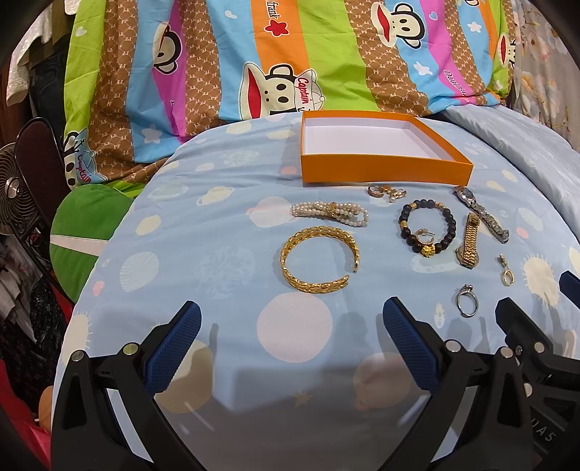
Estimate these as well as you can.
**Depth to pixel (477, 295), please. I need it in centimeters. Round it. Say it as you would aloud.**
twelve centimetres

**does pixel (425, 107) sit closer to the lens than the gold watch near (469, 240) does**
no

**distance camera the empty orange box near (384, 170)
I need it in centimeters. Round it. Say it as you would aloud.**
twenty-one centimetres

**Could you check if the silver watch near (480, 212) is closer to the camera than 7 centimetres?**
no

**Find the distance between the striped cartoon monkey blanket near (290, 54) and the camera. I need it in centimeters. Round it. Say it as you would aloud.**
forty-four centimetres

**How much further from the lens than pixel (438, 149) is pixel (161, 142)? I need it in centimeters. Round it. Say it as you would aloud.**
twenty-five centimetres

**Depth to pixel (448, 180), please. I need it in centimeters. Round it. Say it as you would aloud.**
twenty centimetres

